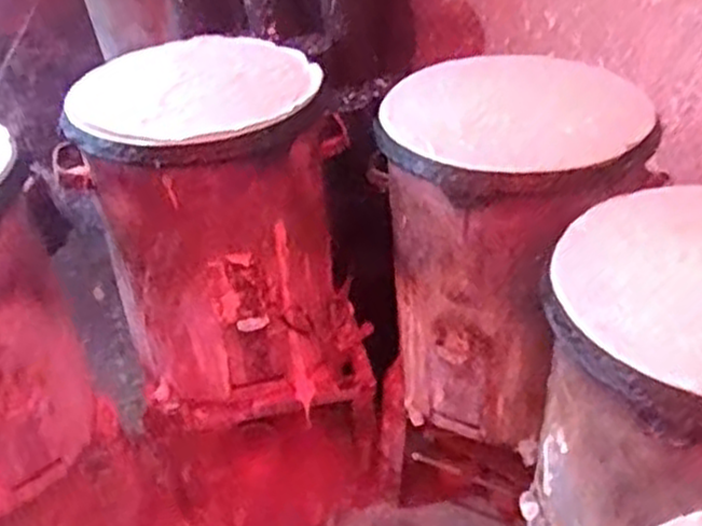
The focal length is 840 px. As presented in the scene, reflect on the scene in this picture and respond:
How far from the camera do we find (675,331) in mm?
789

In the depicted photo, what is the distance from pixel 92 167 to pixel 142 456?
57.3 cm

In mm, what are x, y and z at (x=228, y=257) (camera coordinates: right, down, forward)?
(-189, -9, 1293)

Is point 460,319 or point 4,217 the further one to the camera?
point 460,319

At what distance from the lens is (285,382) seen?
1.442 metres

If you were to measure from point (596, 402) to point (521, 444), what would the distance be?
506mm

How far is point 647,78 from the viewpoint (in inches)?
65.12

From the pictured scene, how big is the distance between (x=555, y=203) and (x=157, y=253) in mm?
602

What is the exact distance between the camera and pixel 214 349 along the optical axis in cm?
138.2

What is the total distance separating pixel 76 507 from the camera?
5.064 feet

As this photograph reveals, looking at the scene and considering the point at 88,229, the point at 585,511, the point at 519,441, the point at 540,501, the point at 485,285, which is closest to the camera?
the point at 585,511

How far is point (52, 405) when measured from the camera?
4.114 ft

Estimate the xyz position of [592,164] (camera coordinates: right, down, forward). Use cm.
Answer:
(31.2, -12.7, 107.4)

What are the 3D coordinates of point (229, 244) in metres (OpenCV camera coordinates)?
(-0.186, -0.029, 1.281)

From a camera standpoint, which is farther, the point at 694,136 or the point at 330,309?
the point at 694,136

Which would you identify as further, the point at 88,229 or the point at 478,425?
the point at 88,229

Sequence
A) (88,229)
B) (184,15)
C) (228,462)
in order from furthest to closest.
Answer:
(88,229), (184,15), (228,462)

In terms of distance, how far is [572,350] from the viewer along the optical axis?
83.0cm

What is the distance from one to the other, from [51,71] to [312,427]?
5.839 ft

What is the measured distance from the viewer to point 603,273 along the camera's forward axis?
2.836 ft

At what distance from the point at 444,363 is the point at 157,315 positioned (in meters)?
0.472

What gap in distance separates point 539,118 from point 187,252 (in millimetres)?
561

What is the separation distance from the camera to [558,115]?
1.150m
